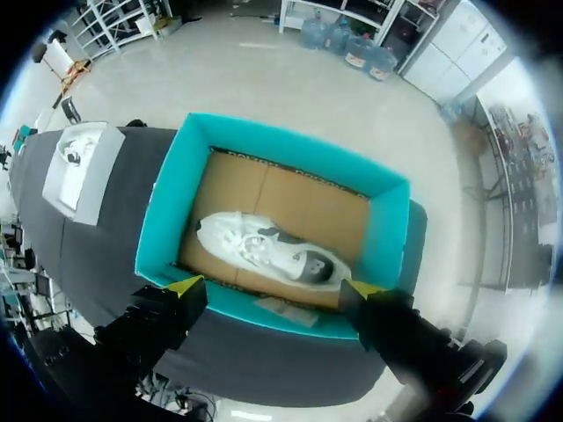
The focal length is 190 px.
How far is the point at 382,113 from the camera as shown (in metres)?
1.395

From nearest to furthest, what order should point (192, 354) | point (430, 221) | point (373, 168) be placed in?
point (373, 168) < point (192, 354) < point (430, 221)

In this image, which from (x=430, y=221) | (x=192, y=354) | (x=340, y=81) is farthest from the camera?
(x=340, y=81)

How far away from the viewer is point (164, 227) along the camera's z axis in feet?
0.957

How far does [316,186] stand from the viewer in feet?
1.331

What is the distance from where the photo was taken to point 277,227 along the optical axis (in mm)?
380

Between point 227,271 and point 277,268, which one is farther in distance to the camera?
point 227,271

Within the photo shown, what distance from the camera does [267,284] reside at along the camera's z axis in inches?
14.54

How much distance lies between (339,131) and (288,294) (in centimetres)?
135.1

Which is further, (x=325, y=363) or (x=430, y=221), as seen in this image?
(x=430, y=221)

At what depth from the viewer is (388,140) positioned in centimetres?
135.2

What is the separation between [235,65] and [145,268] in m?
1.928

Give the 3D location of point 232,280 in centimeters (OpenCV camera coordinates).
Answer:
(-9.0, 14.2, 36.6)

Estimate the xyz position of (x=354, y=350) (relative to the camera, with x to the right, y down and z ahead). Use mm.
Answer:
(207, 360, 356)

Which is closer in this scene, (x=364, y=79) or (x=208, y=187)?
(x=208, y=187)

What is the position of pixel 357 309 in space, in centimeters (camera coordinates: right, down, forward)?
(4.6, 5.4, 8.6)

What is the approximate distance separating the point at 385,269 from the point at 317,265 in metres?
0.131

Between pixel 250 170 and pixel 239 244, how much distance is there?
180mm

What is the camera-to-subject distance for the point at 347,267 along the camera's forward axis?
0.283 metres

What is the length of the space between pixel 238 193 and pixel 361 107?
1622mm

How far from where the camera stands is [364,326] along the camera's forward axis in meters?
0.074

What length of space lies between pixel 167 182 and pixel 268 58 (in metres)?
1.915

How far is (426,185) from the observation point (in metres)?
1.321
